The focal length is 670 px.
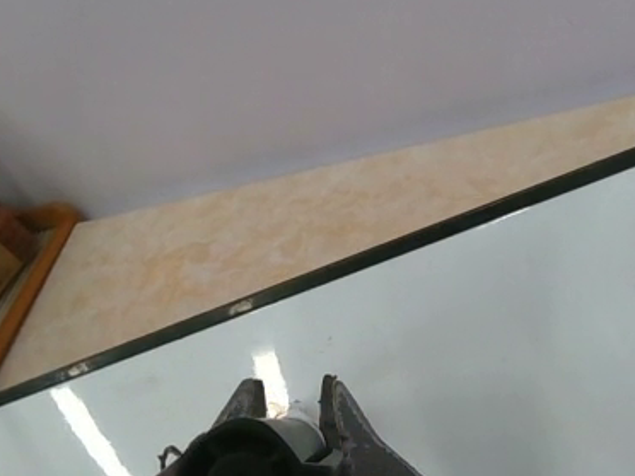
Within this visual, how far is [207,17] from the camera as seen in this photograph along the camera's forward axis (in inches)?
22.27

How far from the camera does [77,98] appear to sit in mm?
652

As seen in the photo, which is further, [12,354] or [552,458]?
[12,354]

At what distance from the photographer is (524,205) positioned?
0.209 m

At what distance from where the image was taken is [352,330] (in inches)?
8.40

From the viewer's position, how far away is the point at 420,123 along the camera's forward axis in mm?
615

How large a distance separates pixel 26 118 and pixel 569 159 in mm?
518

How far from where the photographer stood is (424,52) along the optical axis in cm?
56.0

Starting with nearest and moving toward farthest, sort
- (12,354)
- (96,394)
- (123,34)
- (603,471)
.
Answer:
(603,471) → (96,394) → (123,34) → (12,354)

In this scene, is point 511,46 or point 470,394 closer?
point 470,394

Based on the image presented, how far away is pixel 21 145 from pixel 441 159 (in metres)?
0.441

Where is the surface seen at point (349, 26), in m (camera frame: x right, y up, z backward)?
(0.025, 0.168, -0.553)

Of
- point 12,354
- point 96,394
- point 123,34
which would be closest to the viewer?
point 96,394

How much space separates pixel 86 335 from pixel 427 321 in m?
0.498

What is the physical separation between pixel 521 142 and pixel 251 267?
0.832ft

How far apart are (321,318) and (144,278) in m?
0.465

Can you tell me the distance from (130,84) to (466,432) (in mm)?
521

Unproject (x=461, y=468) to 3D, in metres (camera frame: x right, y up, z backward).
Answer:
(0.045, -0.072, -0.203)

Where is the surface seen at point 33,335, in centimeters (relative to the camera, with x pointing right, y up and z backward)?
(-28.6, -9.8, -66.5)

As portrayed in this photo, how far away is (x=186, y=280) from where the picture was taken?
0.622 meters

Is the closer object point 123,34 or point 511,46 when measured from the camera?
point 511,46

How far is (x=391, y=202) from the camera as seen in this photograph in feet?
1.904

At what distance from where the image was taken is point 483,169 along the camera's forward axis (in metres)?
0.563
